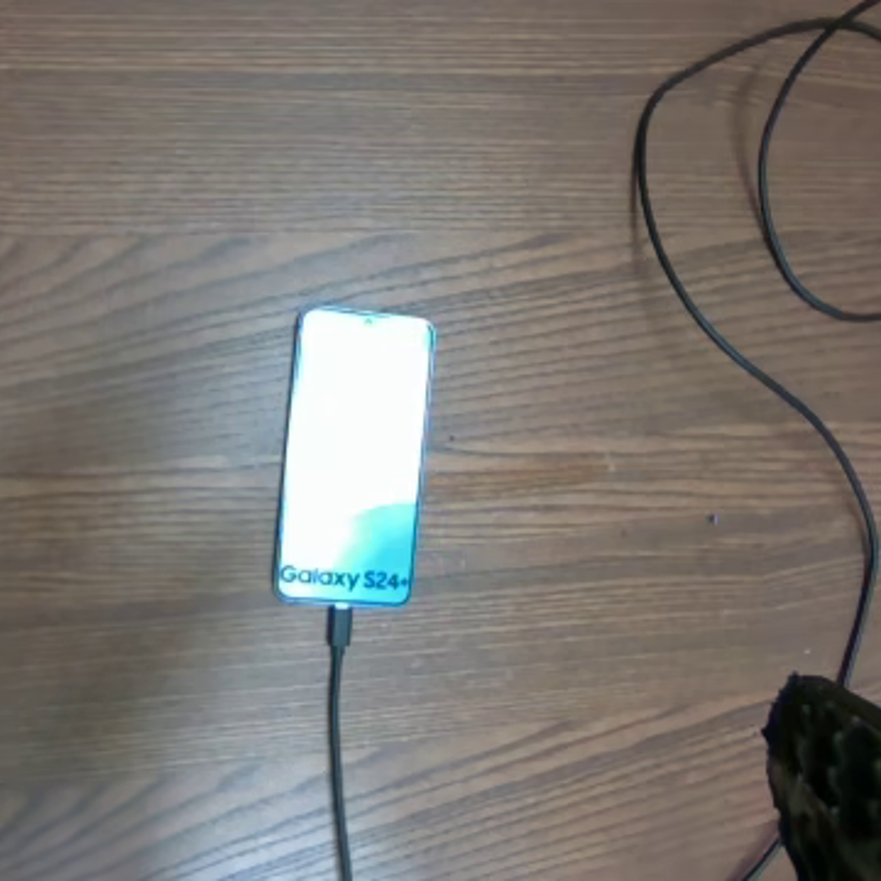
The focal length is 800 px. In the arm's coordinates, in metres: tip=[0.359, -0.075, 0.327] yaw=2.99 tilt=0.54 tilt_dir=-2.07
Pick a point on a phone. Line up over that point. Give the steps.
Phone: pixel (363, 351)
Spot straight below the gripper: (204, 536)
Error right in the image ≈ 0.084 m
Error up in the image ≈ 0.101 m
Image right, in the arm's axes = (cos(yaw), sin(yaw)) = (cos(2.99), sin(2.99)) = (-0.989, 0.151)
Image up, in the arm's axes = (-sin(yaw), cos(yaw)) = (-0.151, -0.989)
Move = error right · image right + error up · image up = 0.084 · (-0.989, 0.151) + 0.101 · (-0.151, -0.989) = (-0.098, -0.087) m
New position = tip + move = (0.359, -0.075) + (-0.098, -0.087) = (0.261, -0.162) m
Distance to move = √((-0.098)² + (-0.087)²) = 0.131 m
Already lined up (within 0.02 m)? 0.131 ≥ 0.02, so no
